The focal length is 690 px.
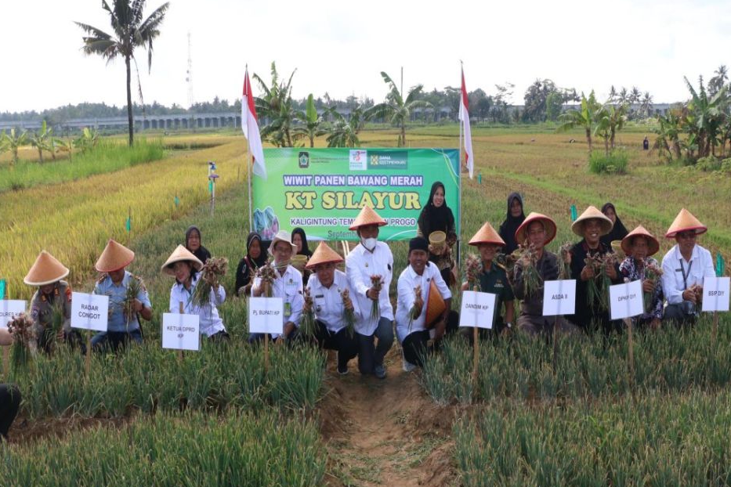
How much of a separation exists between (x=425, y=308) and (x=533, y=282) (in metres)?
1.09

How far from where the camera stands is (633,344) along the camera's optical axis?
5.97 meters

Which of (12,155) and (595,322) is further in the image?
(12,155)

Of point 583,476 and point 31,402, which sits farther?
point 31,402

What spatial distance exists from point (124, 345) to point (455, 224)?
4.67 metres

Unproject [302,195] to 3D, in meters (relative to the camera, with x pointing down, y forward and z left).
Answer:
(-0.70, 10.06, 0.92)

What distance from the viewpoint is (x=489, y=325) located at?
5710 mm

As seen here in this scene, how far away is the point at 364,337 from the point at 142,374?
2.18 m

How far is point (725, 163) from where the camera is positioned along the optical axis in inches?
973

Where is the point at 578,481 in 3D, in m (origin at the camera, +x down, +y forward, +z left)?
(1.36, 3.95, -1.22)

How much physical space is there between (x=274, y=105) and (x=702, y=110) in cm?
1769

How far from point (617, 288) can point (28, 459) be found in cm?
447

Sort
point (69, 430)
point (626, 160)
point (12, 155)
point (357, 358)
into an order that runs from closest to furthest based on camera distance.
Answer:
point (69, 430), point (357, 358), point (626, 160), point (12, 155)

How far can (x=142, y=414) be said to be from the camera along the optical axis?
5120 millimetres

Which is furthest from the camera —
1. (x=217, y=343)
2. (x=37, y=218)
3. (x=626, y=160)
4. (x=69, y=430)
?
(x=626, y=160)

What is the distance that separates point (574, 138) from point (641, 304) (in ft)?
177

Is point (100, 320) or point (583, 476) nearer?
point (583, 476)

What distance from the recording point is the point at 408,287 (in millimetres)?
6808

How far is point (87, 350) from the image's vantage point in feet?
18.7

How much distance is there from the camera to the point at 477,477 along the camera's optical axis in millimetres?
4098

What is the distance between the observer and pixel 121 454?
417 cm

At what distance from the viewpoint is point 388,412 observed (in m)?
6.28

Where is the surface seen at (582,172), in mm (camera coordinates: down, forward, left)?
(-2970, 28490, -9094)
